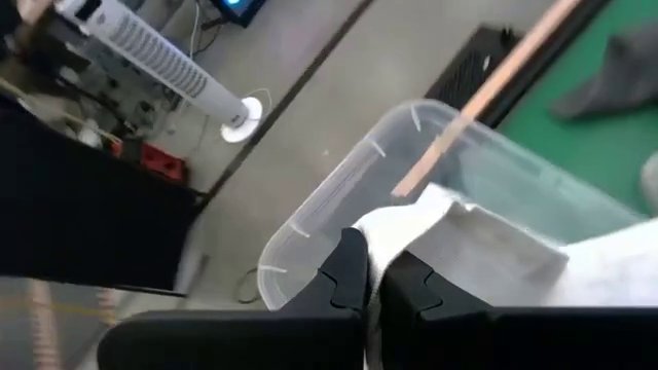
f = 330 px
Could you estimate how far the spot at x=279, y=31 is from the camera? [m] 2.100 meters
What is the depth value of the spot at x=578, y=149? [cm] 31.4 centimeters
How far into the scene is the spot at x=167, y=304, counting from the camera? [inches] 64.8 inches
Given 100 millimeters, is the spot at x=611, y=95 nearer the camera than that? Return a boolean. False
